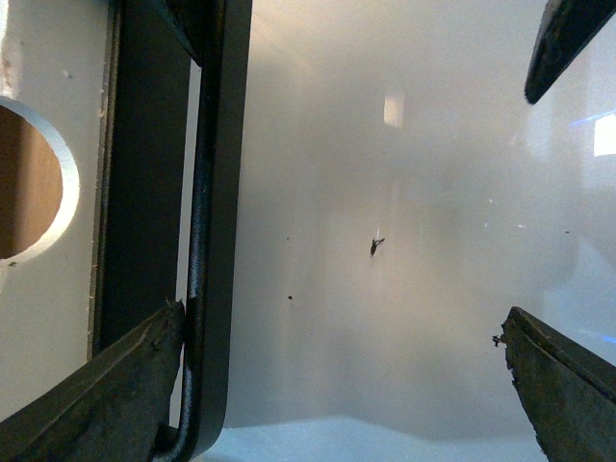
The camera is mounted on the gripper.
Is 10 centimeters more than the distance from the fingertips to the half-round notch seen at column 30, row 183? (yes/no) no
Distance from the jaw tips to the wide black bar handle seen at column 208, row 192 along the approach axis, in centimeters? 1 centimeter along the approach axis.
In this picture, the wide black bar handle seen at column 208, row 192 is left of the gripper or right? Easy: left.
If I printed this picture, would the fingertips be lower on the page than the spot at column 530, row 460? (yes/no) No.
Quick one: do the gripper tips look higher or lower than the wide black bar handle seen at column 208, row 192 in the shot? The gripper tips are lower in the shot.
